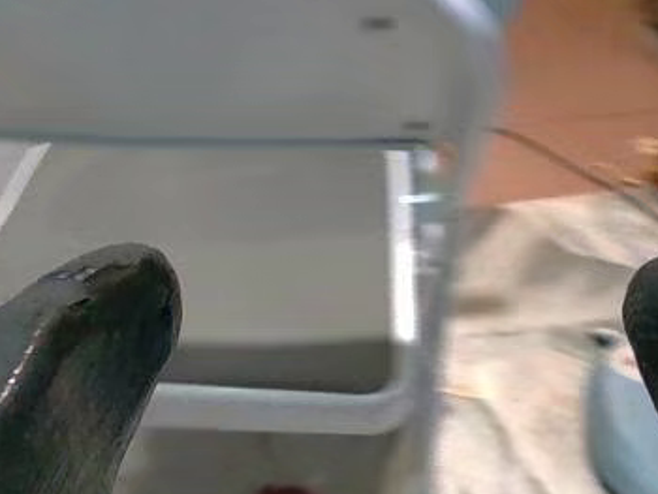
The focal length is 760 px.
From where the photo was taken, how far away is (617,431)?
960 millimetres

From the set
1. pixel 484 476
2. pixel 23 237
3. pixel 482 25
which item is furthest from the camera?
pixel 484 476

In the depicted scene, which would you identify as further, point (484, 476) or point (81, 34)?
point (484, 476)

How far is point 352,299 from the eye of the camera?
2.003ft

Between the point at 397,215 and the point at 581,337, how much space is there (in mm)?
609

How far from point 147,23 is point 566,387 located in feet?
3.008

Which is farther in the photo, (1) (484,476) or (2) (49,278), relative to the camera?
(1) (484,476)

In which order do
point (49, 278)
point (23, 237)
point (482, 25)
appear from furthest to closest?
point (23, 237) → point (482, 25) → point (49, 278)

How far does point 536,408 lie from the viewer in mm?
1065

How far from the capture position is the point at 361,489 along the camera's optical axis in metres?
0.944

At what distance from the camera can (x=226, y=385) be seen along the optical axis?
555mm

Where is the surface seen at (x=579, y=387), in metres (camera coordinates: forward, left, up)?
(1.096, -0.366, -0.206)

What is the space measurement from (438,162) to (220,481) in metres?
0.639

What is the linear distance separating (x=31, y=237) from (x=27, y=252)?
22 millimetres

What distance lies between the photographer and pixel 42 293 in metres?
0.077

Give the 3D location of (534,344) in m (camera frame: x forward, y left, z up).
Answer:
(1.159, -0.317, -0.150)

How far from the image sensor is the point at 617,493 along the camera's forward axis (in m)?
0.946

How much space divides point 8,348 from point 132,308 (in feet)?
0.068

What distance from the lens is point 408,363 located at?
57.5cm

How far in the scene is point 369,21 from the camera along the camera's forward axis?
338 millimetres

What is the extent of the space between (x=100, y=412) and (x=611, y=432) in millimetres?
994

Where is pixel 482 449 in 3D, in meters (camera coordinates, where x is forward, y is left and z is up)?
(1.011, -0.205, -0.273)

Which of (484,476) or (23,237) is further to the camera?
(484,476)
